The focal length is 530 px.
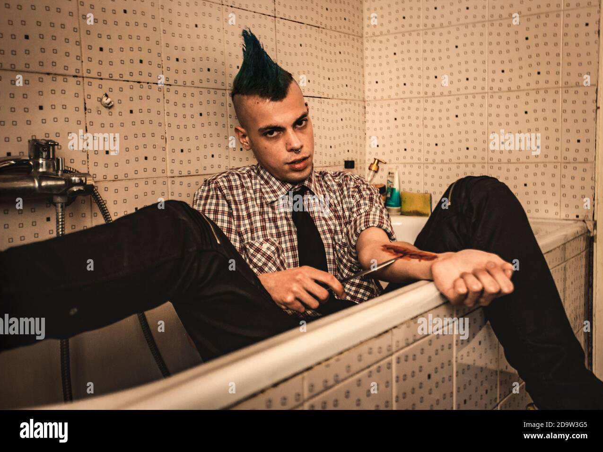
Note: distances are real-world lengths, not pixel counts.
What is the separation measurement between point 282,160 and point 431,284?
64cm

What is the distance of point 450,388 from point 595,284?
1.16m

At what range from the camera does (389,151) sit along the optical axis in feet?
7.77

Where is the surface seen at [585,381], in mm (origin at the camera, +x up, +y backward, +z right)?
(-316, -1078, 576)

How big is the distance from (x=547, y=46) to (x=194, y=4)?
1.26 meters

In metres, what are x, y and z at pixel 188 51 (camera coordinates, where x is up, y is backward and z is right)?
(0.53, -1.63, -0.34)

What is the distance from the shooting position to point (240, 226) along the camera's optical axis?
4.91 feet

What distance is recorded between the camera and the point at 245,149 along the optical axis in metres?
1.76

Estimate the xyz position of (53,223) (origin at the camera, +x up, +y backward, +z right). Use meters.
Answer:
(0.01, -1.34, -0.62)

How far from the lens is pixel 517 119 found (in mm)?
2020

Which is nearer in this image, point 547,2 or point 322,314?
point 322,314

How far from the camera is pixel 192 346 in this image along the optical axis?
1.61 m

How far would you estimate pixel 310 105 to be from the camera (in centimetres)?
209

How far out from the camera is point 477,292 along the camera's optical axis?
1009 mm

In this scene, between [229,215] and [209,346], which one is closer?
[209,346]

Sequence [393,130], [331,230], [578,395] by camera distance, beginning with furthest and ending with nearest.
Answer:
[393,130] → [331,230] → [578,395]

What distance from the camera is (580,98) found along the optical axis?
1.88 meters

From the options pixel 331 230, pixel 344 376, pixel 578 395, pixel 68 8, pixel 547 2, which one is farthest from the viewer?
pixel 547 2

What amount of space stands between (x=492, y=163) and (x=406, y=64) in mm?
561

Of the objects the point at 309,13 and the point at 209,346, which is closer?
the point at 209,346

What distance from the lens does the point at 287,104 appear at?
1489 mm

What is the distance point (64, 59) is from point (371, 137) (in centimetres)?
141

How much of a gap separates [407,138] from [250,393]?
5.93 feet
